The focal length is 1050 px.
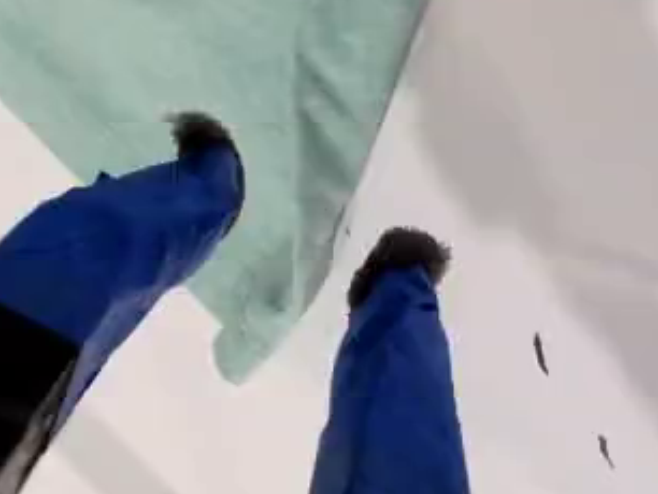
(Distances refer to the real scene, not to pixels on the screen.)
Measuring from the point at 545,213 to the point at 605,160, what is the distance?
20mm

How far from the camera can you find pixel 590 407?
0.263m

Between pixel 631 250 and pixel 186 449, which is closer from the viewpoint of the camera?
pixel 631 250

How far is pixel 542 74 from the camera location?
9.84 inches

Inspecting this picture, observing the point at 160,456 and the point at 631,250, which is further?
the point at 160,456

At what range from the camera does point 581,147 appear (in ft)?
0.816

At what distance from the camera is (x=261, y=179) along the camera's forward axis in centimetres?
30.4

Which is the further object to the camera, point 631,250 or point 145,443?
point 145,443

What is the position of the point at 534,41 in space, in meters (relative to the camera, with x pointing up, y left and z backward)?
(0.048, -0.048, -0.250)

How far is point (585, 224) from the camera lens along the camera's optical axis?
253 millimetres

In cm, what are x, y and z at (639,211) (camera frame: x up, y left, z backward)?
(0.8, -7.2, -24.4)

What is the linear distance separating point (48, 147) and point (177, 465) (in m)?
0.114

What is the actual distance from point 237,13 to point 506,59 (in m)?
0.080

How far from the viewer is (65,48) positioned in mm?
335

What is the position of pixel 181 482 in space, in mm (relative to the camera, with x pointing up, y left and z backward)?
(-81, 50, -356)

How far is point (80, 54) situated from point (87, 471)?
5.95 inches

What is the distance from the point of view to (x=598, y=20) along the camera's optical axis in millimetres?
240

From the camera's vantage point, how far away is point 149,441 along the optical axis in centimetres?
36.1

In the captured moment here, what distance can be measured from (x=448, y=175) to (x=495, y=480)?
0.085m

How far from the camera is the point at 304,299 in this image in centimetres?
30.6

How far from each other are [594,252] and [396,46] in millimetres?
72
